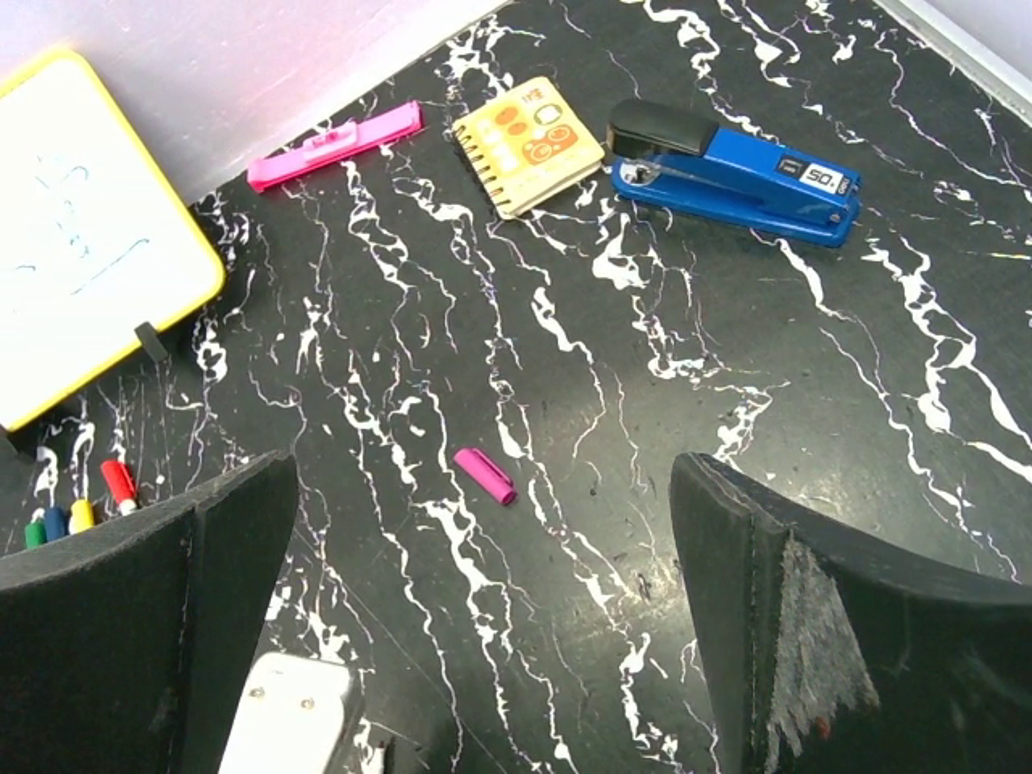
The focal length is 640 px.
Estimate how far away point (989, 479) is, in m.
0.296
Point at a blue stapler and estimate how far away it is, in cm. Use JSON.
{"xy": [682, 162], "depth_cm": 36.6}
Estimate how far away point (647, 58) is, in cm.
46.2
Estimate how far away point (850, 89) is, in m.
0.398
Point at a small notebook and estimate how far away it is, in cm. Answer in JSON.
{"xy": [528, 149], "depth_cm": 45.1}
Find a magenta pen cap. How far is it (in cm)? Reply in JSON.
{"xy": [471, 460], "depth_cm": 37.6}
